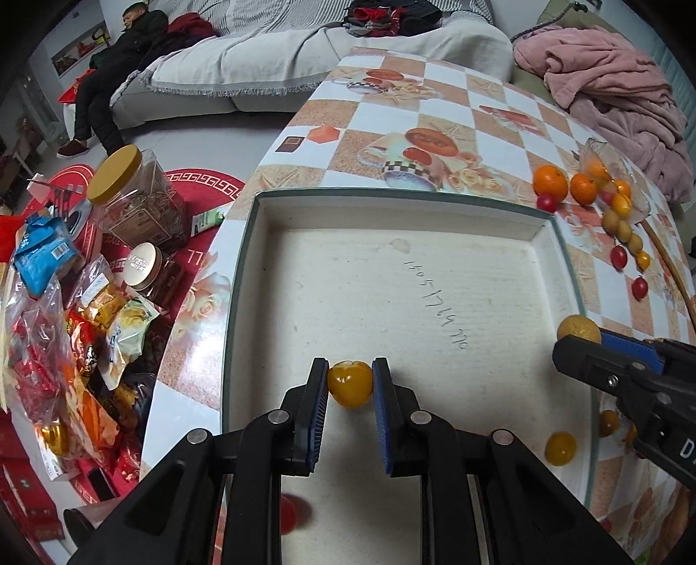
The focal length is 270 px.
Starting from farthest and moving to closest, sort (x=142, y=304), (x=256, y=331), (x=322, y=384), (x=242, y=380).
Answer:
(x=142, y=304), (x=256, y=331), (x=242, y=380), (x=322, y=384)

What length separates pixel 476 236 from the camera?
0.177m

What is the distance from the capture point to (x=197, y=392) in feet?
0.449

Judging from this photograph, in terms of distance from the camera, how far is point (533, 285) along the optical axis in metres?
0.165

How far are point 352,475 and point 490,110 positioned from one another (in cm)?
41.5

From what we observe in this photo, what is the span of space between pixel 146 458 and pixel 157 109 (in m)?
1.582

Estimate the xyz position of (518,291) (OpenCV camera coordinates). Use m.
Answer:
(0.118, -0.004, 0.162)

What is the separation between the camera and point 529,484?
0.153ft

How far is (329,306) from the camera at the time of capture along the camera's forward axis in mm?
154

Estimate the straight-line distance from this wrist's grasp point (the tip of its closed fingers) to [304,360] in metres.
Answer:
0.028

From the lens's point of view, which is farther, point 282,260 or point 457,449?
point 282,260

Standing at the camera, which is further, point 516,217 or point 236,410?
point 516,217

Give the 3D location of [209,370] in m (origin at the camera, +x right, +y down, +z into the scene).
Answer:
(-0.085, 0.044, 0.142)

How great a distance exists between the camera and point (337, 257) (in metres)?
0.166

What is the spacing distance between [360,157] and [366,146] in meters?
0.017

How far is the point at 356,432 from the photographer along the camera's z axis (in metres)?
0.129

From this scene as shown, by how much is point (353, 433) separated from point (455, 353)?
0.073 metres

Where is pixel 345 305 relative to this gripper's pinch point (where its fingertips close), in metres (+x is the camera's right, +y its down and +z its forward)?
(-0.003, -0.030, 0.024)

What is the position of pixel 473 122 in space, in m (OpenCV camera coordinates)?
(0.144, -0.205, 0.241)

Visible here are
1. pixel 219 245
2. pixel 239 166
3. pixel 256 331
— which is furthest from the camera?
pixel 239 166

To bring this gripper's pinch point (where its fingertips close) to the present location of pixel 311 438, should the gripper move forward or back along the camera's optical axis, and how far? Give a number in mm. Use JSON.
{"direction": "back", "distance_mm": 57}

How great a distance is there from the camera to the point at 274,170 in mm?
200

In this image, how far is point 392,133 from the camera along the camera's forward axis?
221 mm

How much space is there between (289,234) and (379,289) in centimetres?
7.0

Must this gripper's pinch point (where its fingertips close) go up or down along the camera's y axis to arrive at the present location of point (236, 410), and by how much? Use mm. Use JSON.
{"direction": "down", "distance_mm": 20}

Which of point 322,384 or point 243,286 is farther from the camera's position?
point 243,286

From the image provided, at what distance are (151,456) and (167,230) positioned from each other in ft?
1.161
